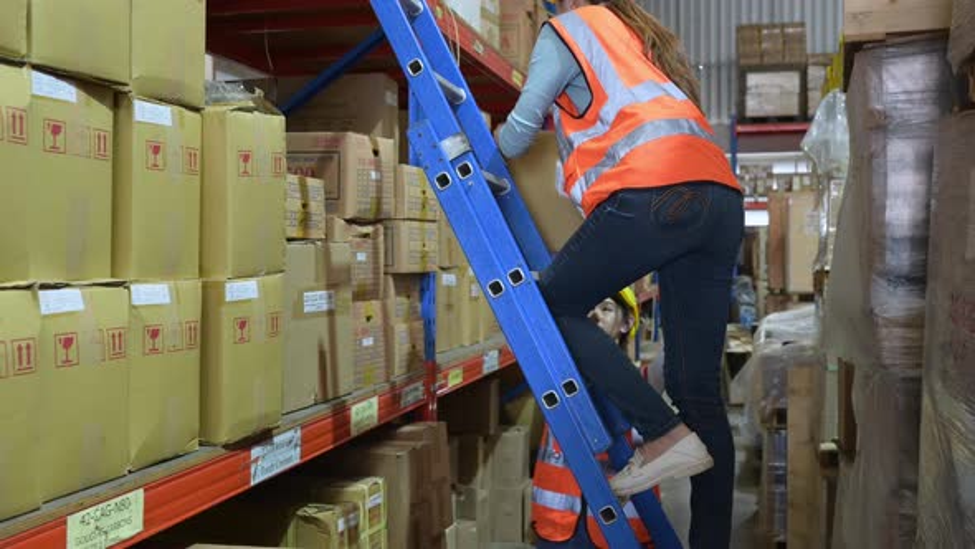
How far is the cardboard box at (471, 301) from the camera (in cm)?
402.1
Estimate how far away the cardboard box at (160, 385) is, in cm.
184.1
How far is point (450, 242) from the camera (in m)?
3.766
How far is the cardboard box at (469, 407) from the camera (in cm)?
455.5
